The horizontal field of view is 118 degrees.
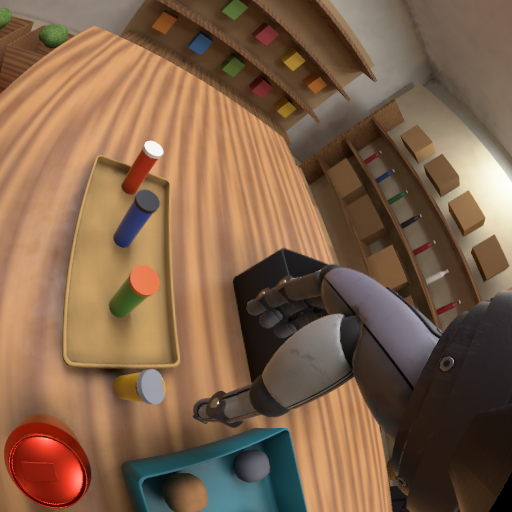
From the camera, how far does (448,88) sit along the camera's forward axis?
2.453 meters

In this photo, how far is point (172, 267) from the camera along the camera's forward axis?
1.093 ft

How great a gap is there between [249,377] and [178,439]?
14.4 cm

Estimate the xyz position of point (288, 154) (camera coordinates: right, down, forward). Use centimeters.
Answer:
(13.6, -42.6, 98.1)

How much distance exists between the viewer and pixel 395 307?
70 mm

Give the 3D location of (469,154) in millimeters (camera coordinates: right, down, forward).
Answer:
(2675, -1272, 2126)

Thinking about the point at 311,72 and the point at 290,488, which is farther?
the point at 311,72

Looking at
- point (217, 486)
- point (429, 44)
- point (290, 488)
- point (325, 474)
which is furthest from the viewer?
point (429, 44)

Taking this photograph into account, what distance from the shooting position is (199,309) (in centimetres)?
33.4

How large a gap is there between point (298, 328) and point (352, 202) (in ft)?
10.950

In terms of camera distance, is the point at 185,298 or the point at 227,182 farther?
the point at 227,182

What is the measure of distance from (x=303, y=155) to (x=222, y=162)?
13.195 feet

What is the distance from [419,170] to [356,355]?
11.491ft

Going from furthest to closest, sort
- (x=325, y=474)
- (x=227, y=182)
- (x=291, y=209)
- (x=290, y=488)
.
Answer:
1. (x=291, y=209)
2. (x=227, y=182)
3. (x=325, y=474)
4. (x=290, y=488)

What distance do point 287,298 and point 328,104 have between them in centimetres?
401.0

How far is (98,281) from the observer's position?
0.240 metres

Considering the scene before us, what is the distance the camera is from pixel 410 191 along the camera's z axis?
2.696 m

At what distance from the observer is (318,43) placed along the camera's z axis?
1886 millimetres

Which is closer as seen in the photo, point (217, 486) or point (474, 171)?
point (217, 486)

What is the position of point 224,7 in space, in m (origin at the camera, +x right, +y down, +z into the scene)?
(-0.265, -2.089, 1.339)

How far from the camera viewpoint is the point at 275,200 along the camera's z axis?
66.9 cm

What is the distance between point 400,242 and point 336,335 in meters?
3.171

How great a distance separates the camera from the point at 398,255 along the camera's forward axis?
252.8 cm
